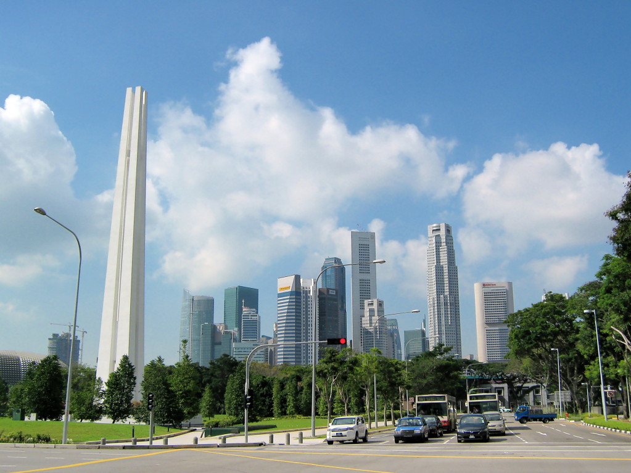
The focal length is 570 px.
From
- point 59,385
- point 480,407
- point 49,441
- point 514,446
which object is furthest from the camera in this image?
point 59,385

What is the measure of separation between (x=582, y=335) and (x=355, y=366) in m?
29.1

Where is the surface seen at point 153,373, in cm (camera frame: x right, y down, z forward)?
(-1709, 1448, 5985)

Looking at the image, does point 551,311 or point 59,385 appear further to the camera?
point 551,311

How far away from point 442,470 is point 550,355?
68.5 meters

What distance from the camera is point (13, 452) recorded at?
26413mm

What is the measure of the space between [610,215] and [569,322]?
47118mm

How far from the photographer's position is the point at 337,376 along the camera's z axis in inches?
2128

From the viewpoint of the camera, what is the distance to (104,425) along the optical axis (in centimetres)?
4879

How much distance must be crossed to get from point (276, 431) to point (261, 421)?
2988 centimetres

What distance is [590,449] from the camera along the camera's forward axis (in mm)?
24650

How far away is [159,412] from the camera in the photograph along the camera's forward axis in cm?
5498

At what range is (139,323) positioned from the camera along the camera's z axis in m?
67.9

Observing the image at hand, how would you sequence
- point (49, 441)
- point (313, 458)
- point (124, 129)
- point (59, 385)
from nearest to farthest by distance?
point (313, 458) < point (49, 441) < point (59, 385) < point (124, 129)

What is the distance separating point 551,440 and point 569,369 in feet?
172

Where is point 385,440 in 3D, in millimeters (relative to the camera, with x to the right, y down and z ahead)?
(4333, 12697, 35185)

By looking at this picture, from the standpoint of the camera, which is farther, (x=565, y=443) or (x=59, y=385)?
(x=59, y=385)

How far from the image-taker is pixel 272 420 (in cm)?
7581

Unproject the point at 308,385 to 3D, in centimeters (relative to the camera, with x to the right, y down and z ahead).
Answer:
(-93, 2053, 7781)

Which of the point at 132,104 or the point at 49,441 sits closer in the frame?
the point at 49,441

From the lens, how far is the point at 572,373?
3141 inches

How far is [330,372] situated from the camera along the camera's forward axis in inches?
2077

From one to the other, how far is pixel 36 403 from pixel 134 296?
53.8 feet
